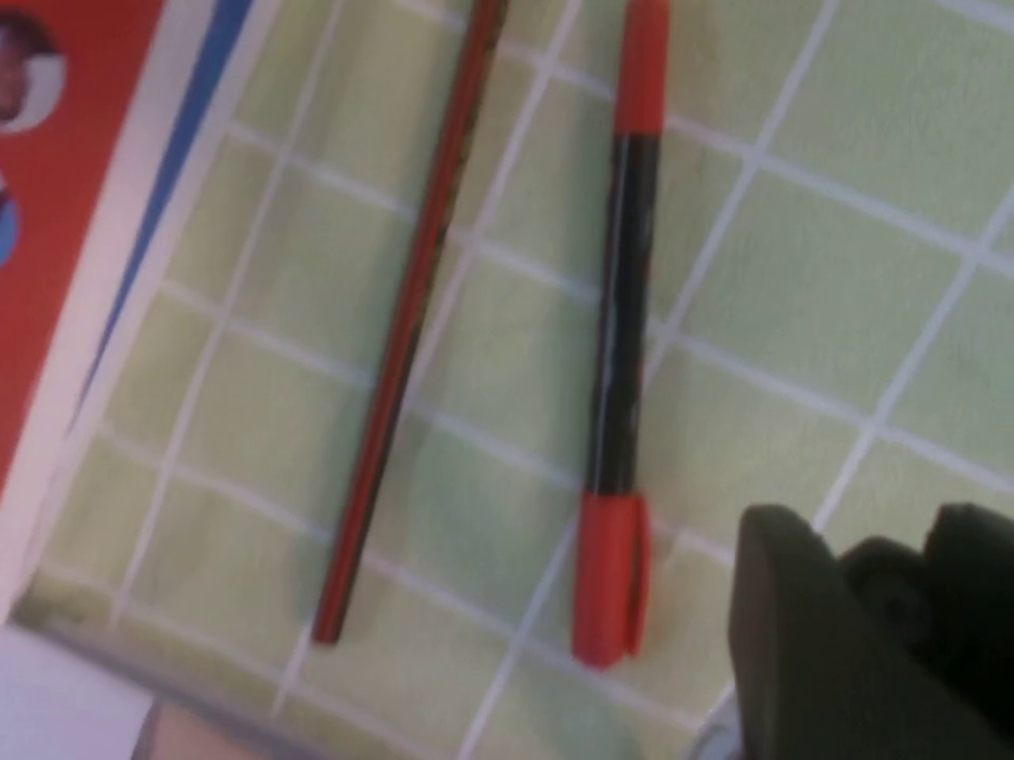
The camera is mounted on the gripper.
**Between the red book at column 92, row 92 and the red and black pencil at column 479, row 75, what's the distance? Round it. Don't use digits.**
Eight centimetres

